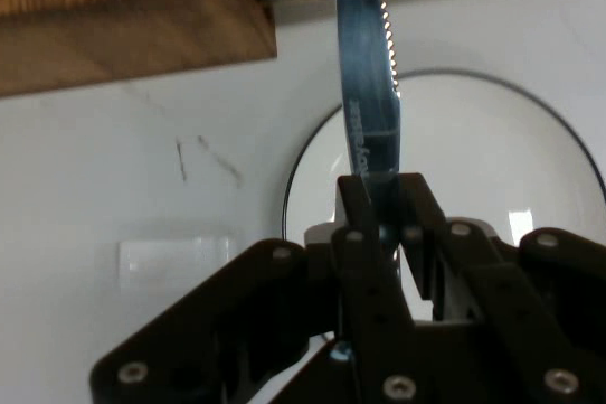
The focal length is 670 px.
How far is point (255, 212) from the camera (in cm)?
43.6
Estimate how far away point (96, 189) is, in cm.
45.9
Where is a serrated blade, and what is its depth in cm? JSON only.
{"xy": [367, 57], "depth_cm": 19.2}
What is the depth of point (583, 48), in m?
0.425
